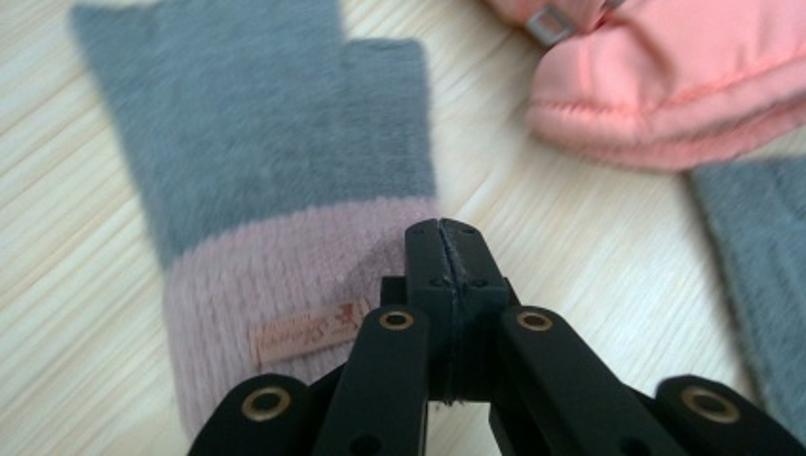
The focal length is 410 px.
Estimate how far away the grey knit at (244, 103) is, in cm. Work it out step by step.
Actual size ≈ 11.0 cm
Opposite edges: (122, 137), (421, 56)
Size in the image = √((421 - 122)² + (137 - 56)²) = 310 px
Depth = focal length · actual size / size in the image = 410 · 11.0 / 310 = 14.5 cm
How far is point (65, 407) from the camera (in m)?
0.116
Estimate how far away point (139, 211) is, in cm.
13.4
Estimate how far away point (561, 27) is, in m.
0.119
